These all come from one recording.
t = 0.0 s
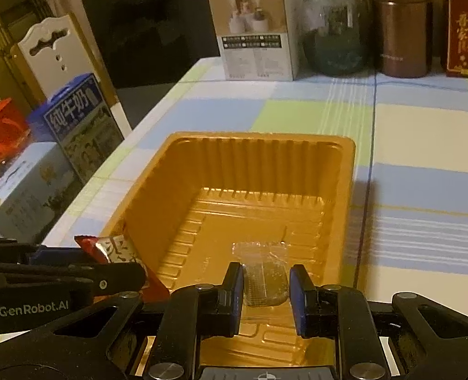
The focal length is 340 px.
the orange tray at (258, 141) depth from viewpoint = 36.6 centimetres
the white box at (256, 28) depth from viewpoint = 54.0 centimetres
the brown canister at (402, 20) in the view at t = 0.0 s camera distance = 46.5 centimetres
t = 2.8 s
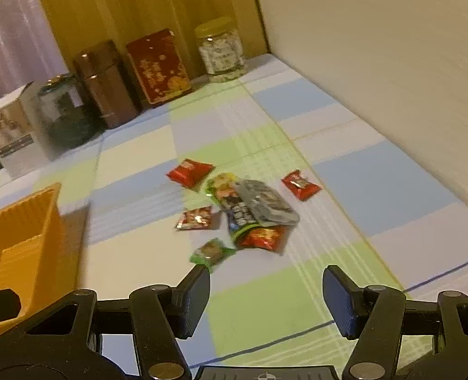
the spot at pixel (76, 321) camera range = 7.3 centimetres
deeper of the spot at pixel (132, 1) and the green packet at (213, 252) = the spot at pixel (132, 1)
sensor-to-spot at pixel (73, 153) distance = 74.9 centimetres
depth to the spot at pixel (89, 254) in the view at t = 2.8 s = 45.0 centimetres
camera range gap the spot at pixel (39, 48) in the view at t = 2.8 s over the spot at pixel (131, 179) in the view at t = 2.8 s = 85.0 centimetres
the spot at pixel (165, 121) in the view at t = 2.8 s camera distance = 71.3 centimetres
